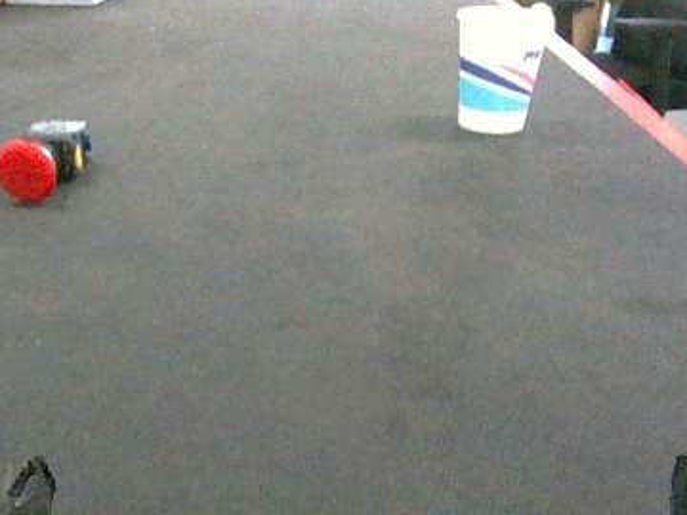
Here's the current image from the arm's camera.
depth of the red button near x=29, y=168 - 481 mm
further back: pixel x=308, y=14 or the paper cup near x=502, y=71 - pixel x=308, y=14
Distance (the red button near x=29, y=168, the paper cup near x=502, y=71) - 379 mm
closer to viewer pixel x=117, y=441 vs pixel x=159, y=27 - pixel x=117, y=441
